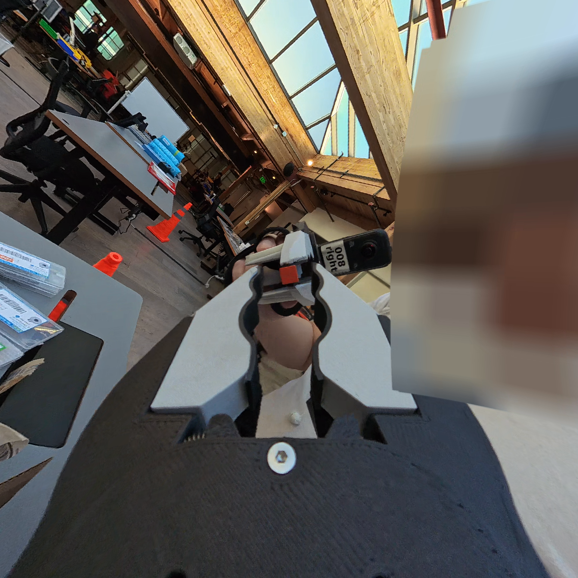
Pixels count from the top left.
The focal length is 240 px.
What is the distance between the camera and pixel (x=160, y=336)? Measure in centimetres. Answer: Somewhere near 202.0cm.
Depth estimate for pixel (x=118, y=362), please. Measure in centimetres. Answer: 56.1cm, roughly.
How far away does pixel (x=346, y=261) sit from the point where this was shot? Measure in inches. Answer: Its depth is about 11.5in.
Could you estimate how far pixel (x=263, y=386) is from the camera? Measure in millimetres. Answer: About 2880mm.
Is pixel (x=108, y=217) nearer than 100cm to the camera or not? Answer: no
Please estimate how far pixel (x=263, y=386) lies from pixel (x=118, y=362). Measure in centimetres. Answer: roughly 252.3cm
